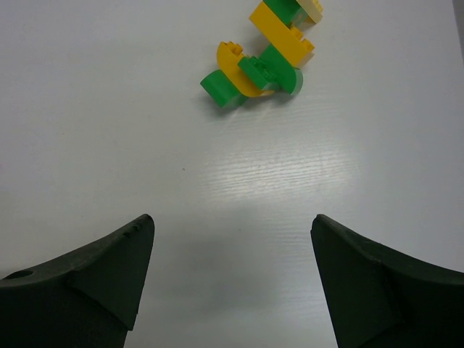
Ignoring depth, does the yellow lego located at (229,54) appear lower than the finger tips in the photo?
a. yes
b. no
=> b.
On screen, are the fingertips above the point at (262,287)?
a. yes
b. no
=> a.
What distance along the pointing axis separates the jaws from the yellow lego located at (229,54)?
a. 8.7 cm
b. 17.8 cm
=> b.
